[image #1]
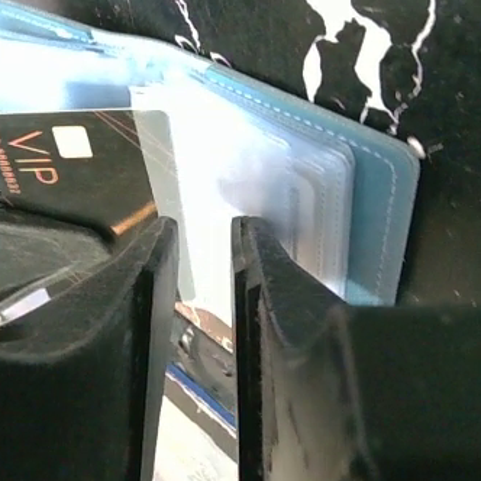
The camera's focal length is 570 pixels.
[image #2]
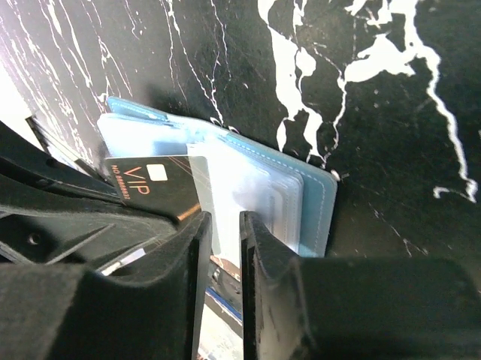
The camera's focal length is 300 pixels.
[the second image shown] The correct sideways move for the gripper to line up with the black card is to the left.
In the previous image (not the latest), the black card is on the left.
